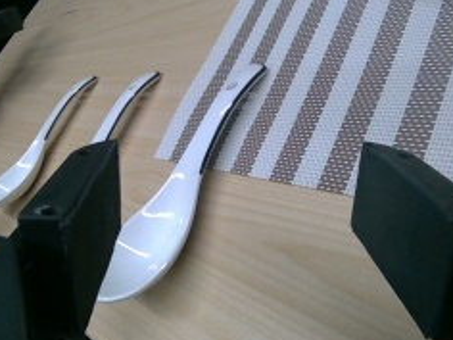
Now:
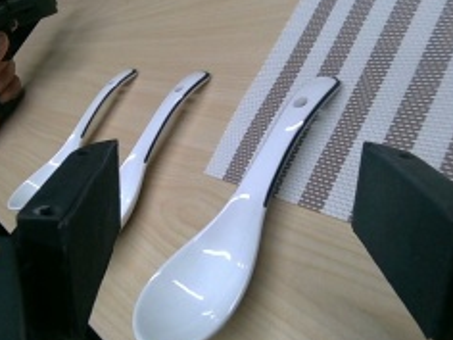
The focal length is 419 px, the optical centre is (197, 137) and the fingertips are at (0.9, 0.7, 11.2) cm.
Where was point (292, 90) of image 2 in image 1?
[228, 78]
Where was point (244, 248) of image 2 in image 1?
[183, 211]
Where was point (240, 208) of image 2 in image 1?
[180, 179]
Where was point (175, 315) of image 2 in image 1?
[125, 272]
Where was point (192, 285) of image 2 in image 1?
[141, 247]
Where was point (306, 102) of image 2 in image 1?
[236, 85]
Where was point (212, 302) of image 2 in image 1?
[155, 258]
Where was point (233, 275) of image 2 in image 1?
[173, 236]
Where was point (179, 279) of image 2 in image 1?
[128, 244]
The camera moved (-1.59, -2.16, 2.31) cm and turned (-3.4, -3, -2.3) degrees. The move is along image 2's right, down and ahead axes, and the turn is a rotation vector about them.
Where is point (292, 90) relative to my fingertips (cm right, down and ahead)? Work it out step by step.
Match in image 1: (228, 78)
Lens distortion: small
Corrected for the turn = (228, 78) rotated by (3.4, 3, 2.3) degrees = (253, 54)
Shift in x = 253 - 292 = -39 px
Pixels from centre = 253 - 197 = 56 px
Depth = (focal length * move right - pixels from centre * move ahead) / shift = (419 * (-1.59) - 56 * 2.31) / (-39) = (-666.21 - 129.36) / (-39) = -795.57 / (-39) = 20.4 cm
Right of the camera = (x - centre x) * depth / focal length = (292 - 197) * 20.4 / 419 = 4.6 cm
Down from the camera = (y - centre y) * depth / focal length = (90 - 137) * 20.4 / 419 = -2.3 cm
Offset = (right, down, depth) - fingertips = (4.6, -2.3, 20.4) - (0.9, 0.7, 11.2) = (3.7, -3.0, 9.2) cm
Would closing now pinch that exact spot? no
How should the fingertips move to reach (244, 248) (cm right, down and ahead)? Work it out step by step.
Match in image 1: (183, 211)
Lens distortion: small
Corrected for the turn = (183, 211) rotated by (3.4, 3, 2.3) degrees = (203, 185)
Shift in y = 185 - 248 = -63 px
Pixels from centre = 185 - 137 = 48 px
Depth = (focal length * move down - pixels from centre * move ahead) / shift = (419 * (-2.16) - 48 * 2.31) / (-63) = (-905.04 - 110.88) / (-63) = -1015.92 / (-63) = 16.1 cm
Right of the camera = (x - centre x) * depth / focal length = (244 - 197) * 16.1 / 419 = 1.8 cm
Down from the camera = (y - centre y) * depth / focal length = (248 - 137) * 16.1 / 419 = 4.3 cm
Offset = (right, down, depth) - fingertips = (1.8, 4.3, 16.1) - (0.9, 0.7, 11.2) = (0.9, 3.6, 4.9) cm
Would closing now pinch that exact spot? no
